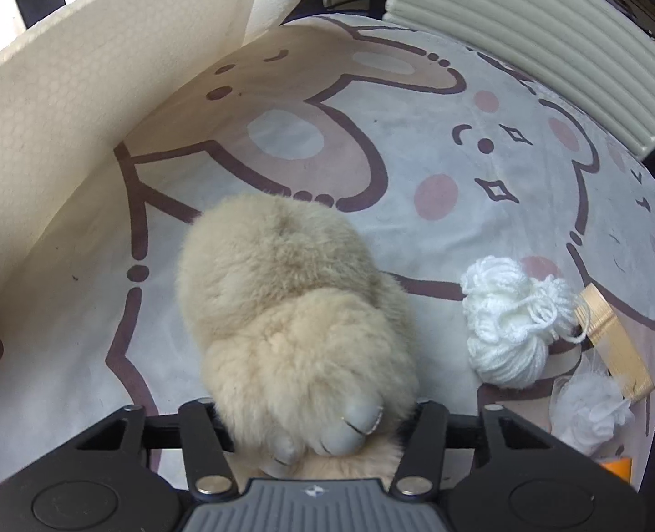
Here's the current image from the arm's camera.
[request] Compare the depth of the point at [465, 303] and the point at [371, 195]; which is closer to the camera?
A. the point at [371, 195]
B. the point at [465, 303]
[reply] B.
[request] Please determine how far apart the point at [126, 181] and the point at [246, 405] are.
A. 21 centimeters
B. 14 centimeters
[reply] A.
[request] whats closer to the camera the point at [126, 181] or the point at [66, 434]
A. the point at [66, 434]
B. the point at [126, 181]
[reply] A.
[request] Guess how far the point at [201, 171] is from the lens.
A. 32 centimeters
B. 16 centimeters
C. 22 centimeters
D. 11 centimeters
[reply] C.
